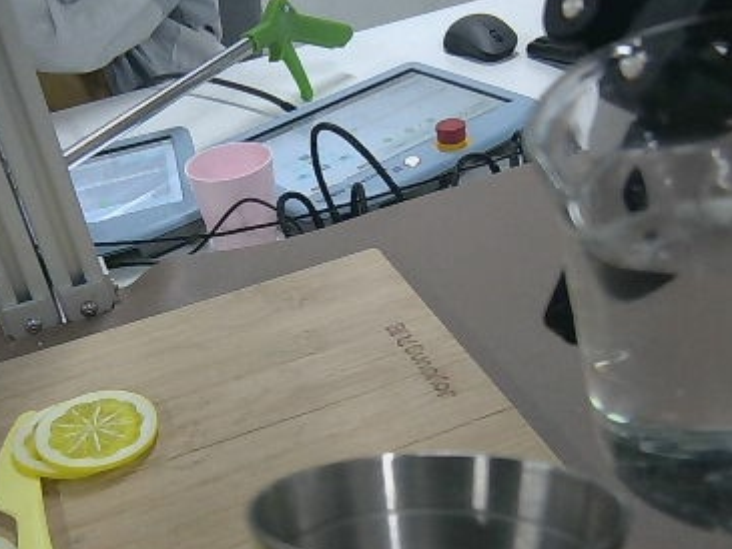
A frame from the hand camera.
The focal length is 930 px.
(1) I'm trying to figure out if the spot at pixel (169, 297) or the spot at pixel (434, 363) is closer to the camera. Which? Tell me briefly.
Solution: The spot at pixel (434, 363) is nearer.
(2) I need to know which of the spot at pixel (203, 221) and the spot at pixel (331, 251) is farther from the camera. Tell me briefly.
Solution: The spot at pixel (203, 221), it's more distant.
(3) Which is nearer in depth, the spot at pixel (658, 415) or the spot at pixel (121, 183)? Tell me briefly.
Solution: The spot at pixel (658, 415) sits closer.
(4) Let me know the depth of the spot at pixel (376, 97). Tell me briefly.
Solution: 103.1 cm from the camera.
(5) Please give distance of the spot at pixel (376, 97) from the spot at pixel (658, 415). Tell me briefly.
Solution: My estimate is 91.2 cm.
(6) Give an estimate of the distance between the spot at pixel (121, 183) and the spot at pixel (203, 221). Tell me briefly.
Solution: Around 12.8 cm.
